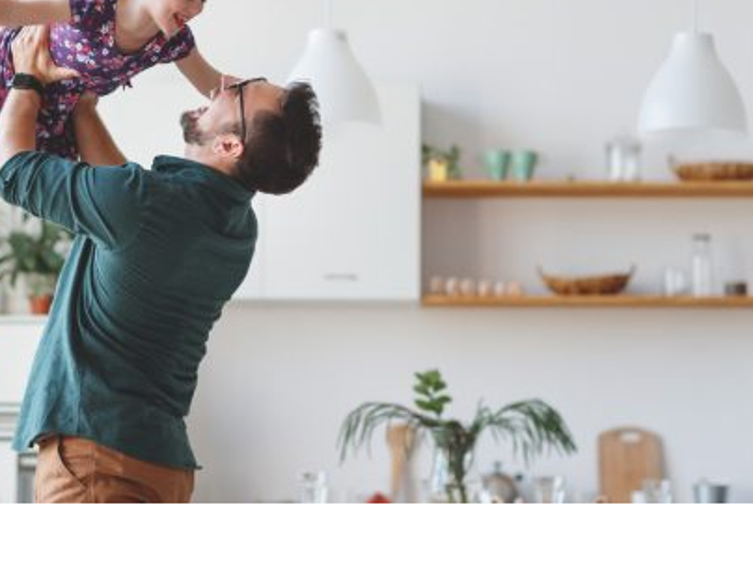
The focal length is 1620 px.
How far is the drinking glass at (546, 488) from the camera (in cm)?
502.7
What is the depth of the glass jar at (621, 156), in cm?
627.0
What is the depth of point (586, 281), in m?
6.180
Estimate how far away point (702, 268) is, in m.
6.215
